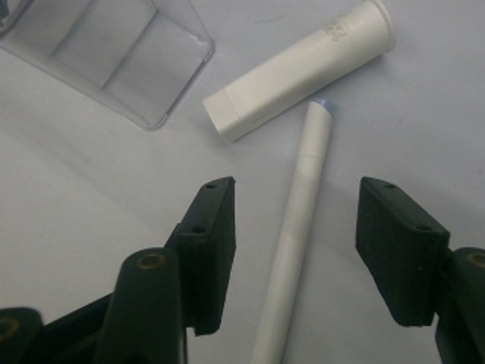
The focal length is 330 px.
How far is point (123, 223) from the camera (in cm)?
16.9
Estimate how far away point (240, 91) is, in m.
0.146
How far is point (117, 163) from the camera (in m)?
0.174
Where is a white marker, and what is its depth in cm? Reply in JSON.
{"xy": [317, 129], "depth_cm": 14.7}
